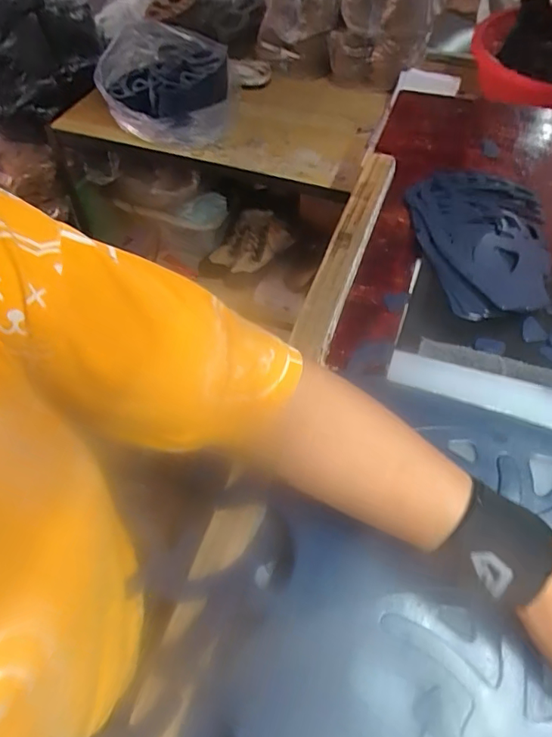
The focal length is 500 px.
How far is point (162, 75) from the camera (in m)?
1.02
